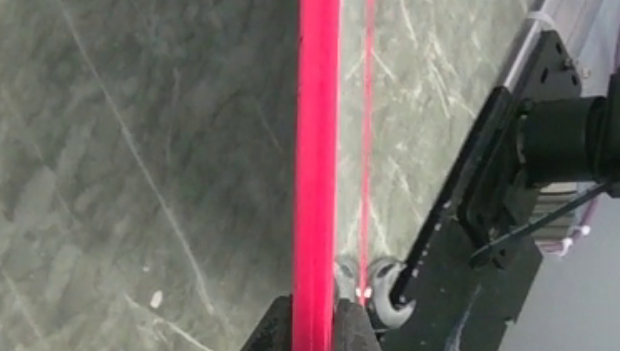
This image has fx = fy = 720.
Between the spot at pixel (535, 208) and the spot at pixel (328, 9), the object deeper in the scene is the spot at pixel (535, 208).
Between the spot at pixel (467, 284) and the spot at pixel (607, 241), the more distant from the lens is the spot at pixel (607, 241).
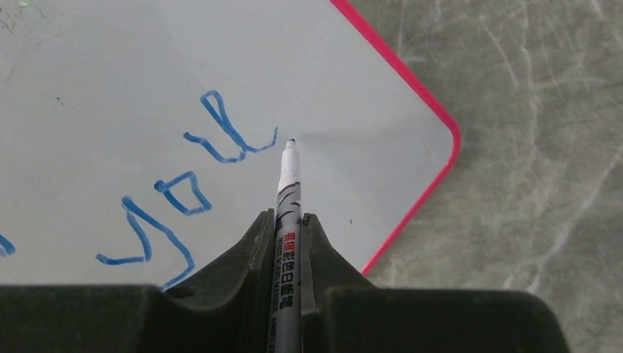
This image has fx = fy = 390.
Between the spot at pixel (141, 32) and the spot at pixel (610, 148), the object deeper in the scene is the spot at pixel (610, 148).
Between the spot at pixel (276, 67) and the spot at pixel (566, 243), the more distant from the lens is the spot at pixel (566, 243).
